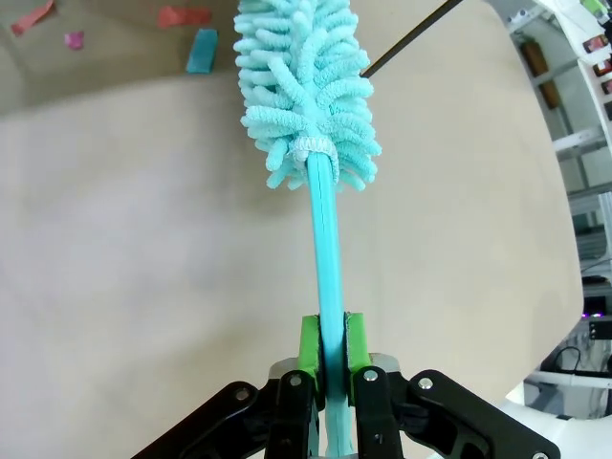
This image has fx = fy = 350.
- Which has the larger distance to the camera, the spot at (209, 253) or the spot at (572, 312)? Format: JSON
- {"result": "spot at (572, 312)"}
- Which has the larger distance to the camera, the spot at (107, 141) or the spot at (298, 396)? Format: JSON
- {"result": "spot at (107, 141)"}
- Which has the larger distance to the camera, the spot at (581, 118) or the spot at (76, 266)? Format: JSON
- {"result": "spot at (581, 118)"}
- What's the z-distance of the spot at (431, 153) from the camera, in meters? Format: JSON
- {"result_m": 0.351}
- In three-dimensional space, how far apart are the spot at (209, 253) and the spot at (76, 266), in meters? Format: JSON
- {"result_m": 0.100}
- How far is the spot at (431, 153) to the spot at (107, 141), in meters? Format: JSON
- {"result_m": 0.310}
